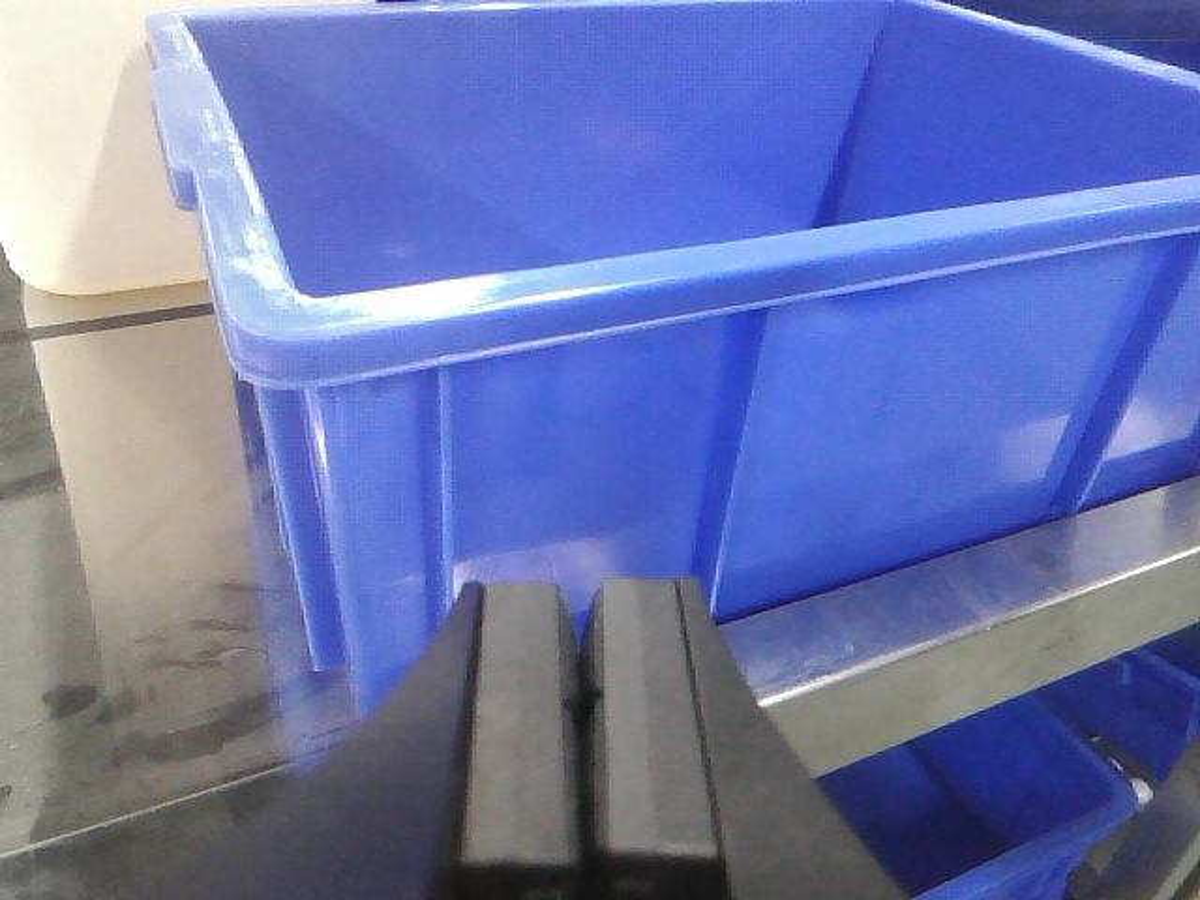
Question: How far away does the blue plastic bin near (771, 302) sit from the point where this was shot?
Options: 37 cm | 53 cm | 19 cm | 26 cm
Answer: 26 cm

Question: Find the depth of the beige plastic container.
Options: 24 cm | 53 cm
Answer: 53 cm

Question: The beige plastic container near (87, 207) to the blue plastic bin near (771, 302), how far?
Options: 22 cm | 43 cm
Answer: 43 cm

